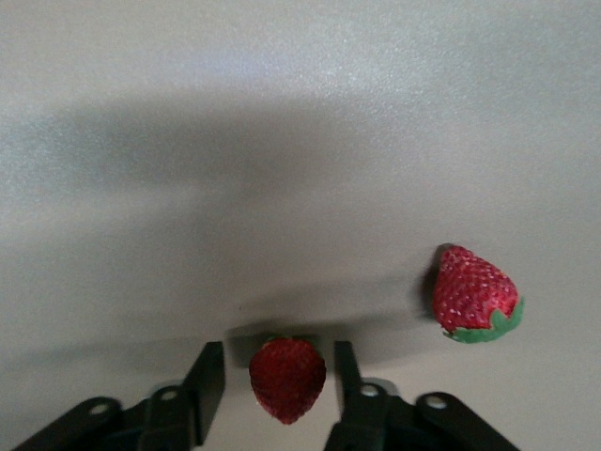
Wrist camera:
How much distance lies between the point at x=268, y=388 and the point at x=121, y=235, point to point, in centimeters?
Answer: 8.3 centimeters
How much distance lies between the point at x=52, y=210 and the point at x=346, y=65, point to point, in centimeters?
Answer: 12.4 centimeters
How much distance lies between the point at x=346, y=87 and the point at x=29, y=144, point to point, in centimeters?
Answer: 11.7 centimeters
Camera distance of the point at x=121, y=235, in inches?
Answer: 5.6 inches
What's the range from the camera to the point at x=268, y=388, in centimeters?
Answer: 14.1 centimeters
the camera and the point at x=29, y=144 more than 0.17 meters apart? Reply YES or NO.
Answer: NO
